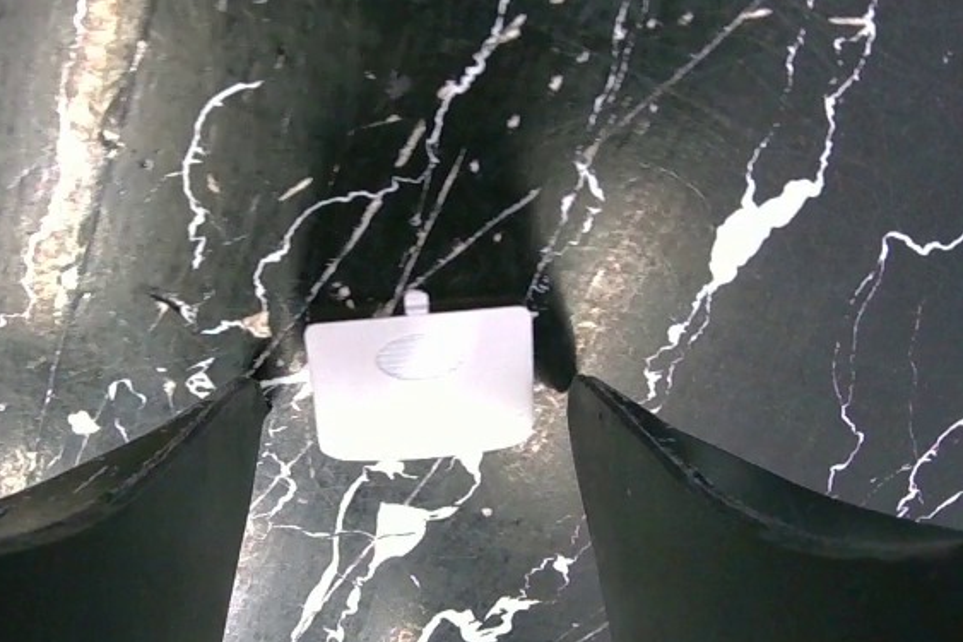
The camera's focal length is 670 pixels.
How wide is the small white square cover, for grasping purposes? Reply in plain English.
From the image, the width of the small white square cover is estimated at 1.9 inches.
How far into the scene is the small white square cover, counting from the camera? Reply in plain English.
The small white square cover sits 5.7 inches from the camera.
